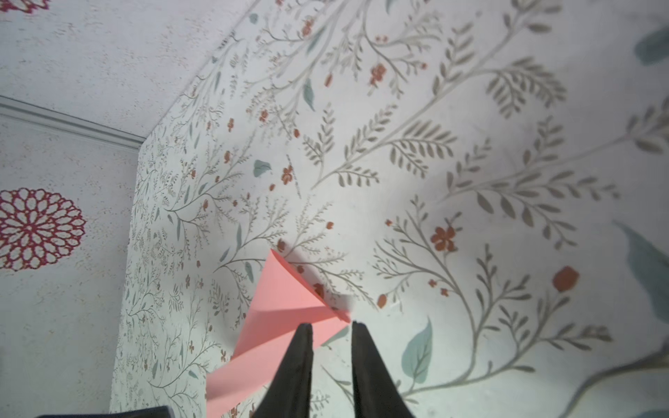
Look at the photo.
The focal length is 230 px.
For the fingertips to be even with the paper at pixel (286, 303), the arm must advance 6.8 cm.
Compared with the fingertips, the paper at pixel (286, 303) sits off to the side by 3.4 cm left.
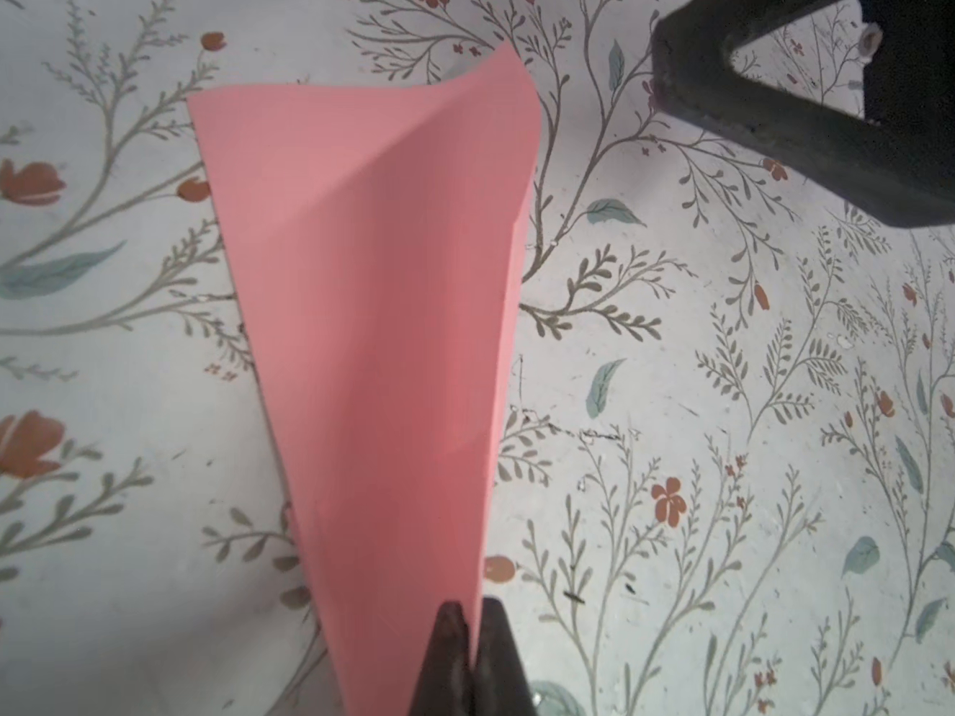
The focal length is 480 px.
For the fingertips to be even with the pink paper at pixel (369, 186), the arm must advance 8.3 cm.
Compared with the fingertips, the pink paper at pixel (369, 186) sits off to the side by 2.9 cm left.
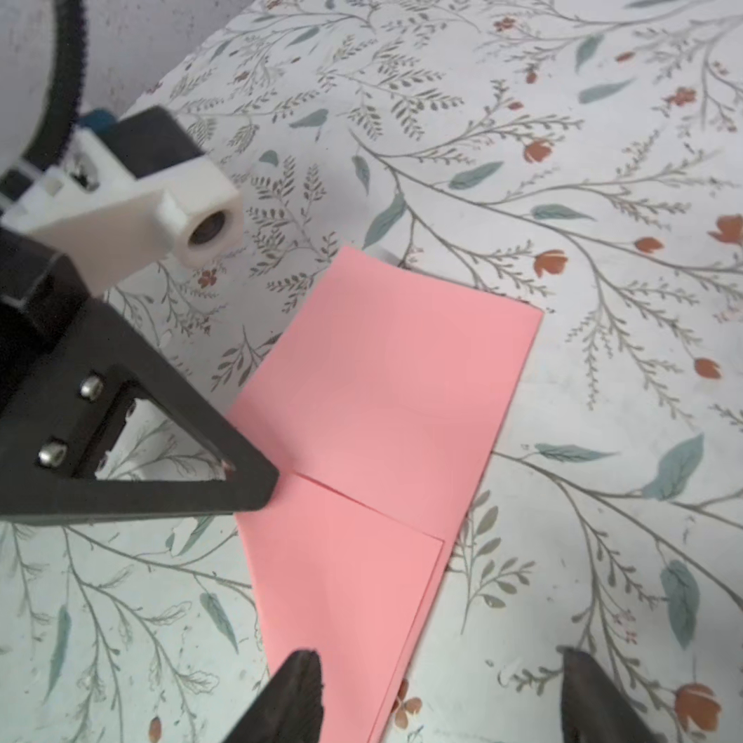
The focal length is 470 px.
For the fingertips to be even with the pink paper at pixel (339, 563), the arm must advance 7.4 cm.
Compared with the fingertips, the pink paper at pixel (339, 563) sits off to the side by 3.7 cm left.
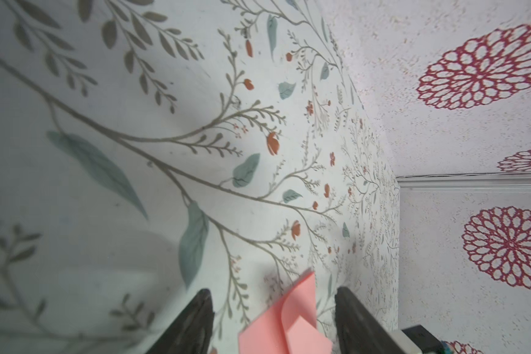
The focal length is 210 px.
For the fingertips to be even with the paper at pixel (282, 340), the arm must advance 3.2 cm.
Compared with the fingertips, the paper at pixel (282, 340) sits off to the side by 0.6 cm right.
